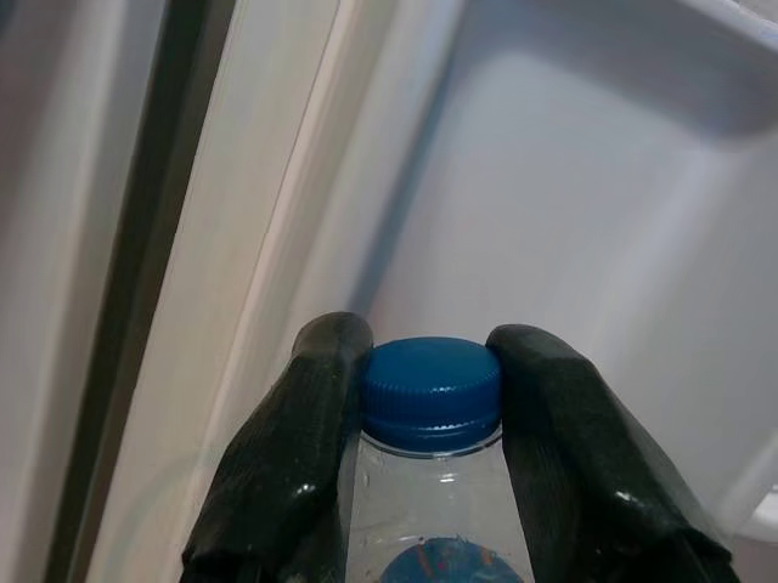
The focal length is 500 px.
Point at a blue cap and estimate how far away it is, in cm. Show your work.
Pixel: (432, 389)
Opposite edges: (364, 395), (500, 395)
Span in pixels = 500 - 364 = 136 px
Physical span ~ 2.4 cm
Depth = focal length * physical span / span in pixels = 500 * 2.4 / 136 = 8.8 cm
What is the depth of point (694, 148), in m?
0.162
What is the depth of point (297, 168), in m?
0.135
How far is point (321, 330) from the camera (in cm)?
9.4
